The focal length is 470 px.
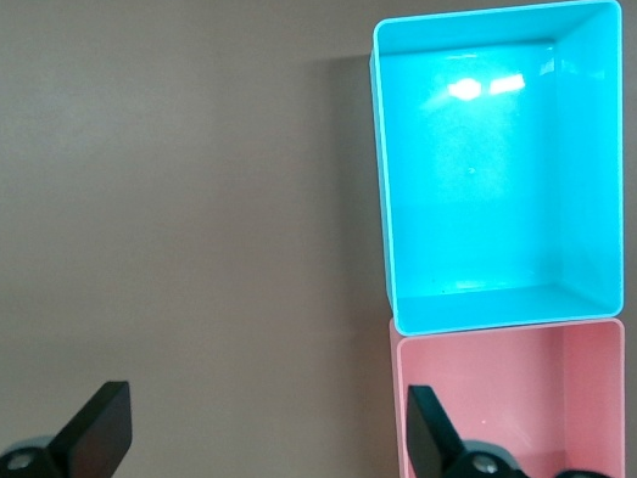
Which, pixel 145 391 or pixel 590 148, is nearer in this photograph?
pixel 590 148

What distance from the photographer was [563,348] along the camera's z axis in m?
0.604

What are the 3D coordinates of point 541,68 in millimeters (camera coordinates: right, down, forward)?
(264, -203, 558)

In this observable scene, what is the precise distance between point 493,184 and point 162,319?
0.444m

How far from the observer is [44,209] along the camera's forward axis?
56.6 centimetres

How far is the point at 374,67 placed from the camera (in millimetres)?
503

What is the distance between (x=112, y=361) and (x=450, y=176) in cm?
48.4

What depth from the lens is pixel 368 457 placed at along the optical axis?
24.73 inches

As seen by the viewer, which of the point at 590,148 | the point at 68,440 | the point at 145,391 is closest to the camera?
the point at 68,440

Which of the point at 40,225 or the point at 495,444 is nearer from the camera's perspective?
the point at 40,225

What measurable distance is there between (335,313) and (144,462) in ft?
1.066

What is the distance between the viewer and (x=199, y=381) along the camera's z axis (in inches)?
23.84

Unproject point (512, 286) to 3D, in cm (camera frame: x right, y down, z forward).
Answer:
(24.3, 5.9, 60.0)

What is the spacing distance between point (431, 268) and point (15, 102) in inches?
21.46

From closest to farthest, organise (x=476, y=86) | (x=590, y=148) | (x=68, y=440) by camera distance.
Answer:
(x=68, y=440)
(x=590, y=148)
(x=476, y=86)

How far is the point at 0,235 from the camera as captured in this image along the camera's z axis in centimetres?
56.9

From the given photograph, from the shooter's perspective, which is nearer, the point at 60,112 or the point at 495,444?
the point at 60,112

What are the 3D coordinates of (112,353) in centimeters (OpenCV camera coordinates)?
(-26.3, 14.6, 59.6)

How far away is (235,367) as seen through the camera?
1.981 feet

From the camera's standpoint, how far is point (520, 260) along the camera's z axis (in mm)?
595

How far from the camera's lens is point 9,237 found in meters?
0.570

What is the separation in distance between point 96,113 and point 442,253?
454 mm

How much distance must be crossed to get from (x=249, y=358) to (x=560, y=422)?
41.0 centimetres
